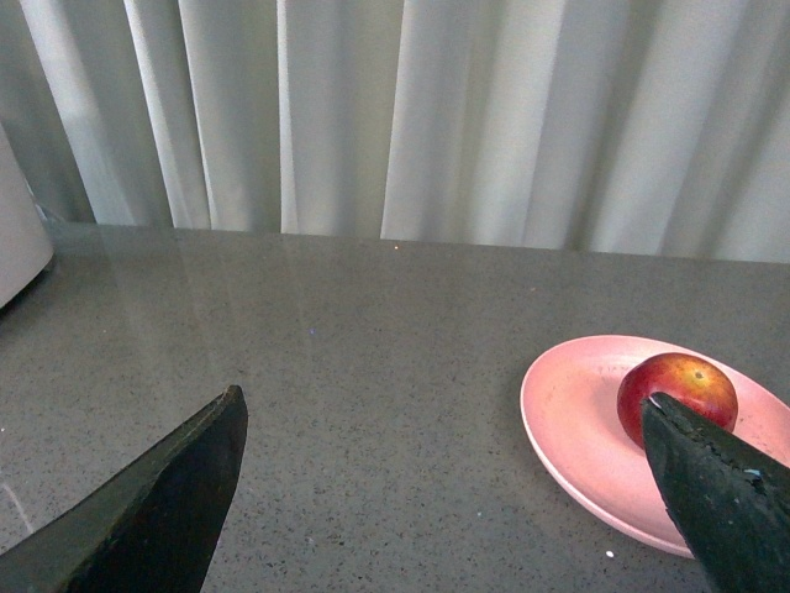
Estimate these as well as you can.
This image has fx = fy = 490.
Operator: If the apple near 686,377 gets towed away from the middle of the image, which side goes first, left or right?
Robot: Right
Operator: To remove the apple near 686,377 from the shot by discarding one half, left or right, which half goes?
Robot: Right
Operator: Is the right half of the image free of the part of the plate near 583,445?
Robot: No
